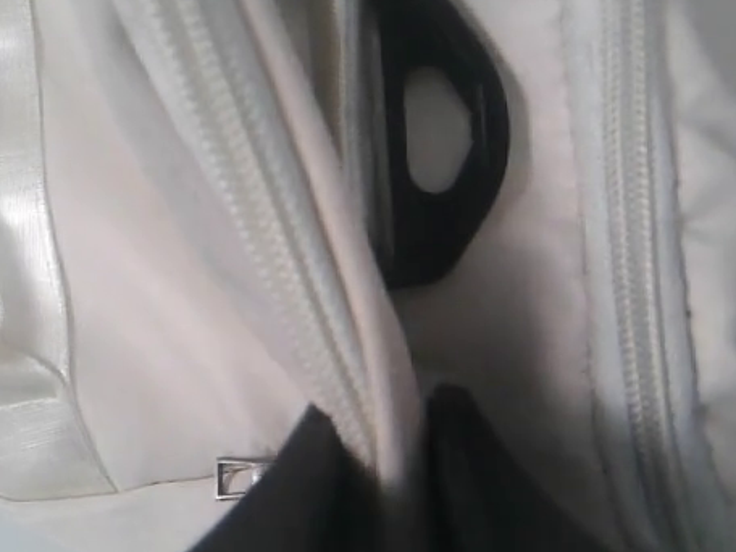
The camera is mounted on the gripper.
Query: Is the surface at column 189, row 536 at a shallower depth than the surface at column 328, row 388?
Result: No.
Query: What's the depth of the surface at column 315, row 483 in this frame (millimetres)? Digits only.
Result: 89
Query: At what distance from the camera does the surface at column 336, row 473 appear (millimetres)? Digits only.
Result: 92
Query: Depth to the surface at column 346, row 397, please. Report lengths in millimetres. Digits only.
Result: 98
